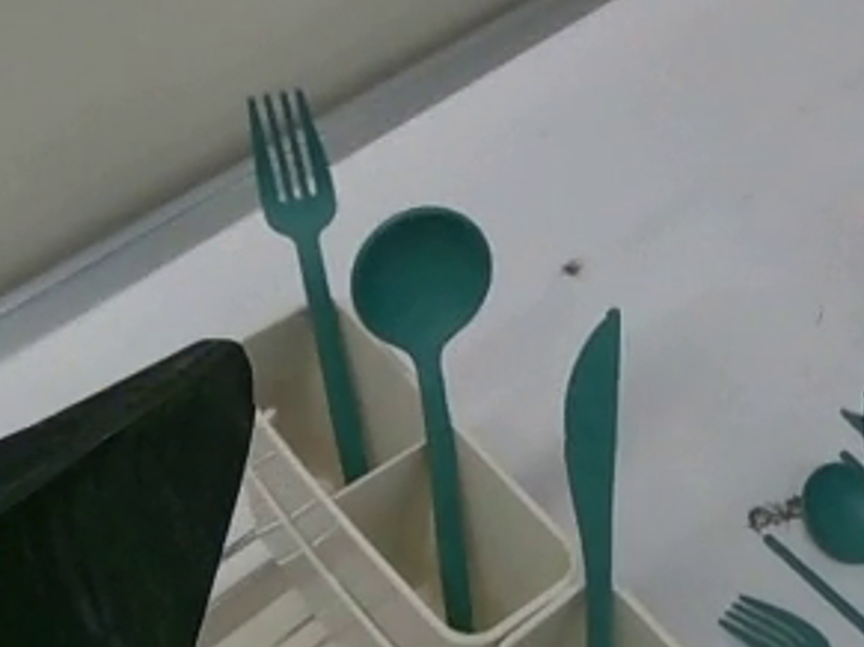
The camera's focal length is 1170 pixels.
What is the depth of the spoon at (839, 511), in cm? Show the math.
True size ≈ 4.3 cm
Endpoints: (830, 464), (850, 563)
Size in the image = √((850 - 830)² + (563 - 464)²) = 101 px
Distance = focal length × true size / size in the image = 1170 × 4.3 / 101 = 49.8 cm
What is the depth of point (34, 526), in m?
0.095
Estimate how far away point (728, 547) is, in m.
0.515
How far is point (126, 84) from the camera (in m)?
0.590
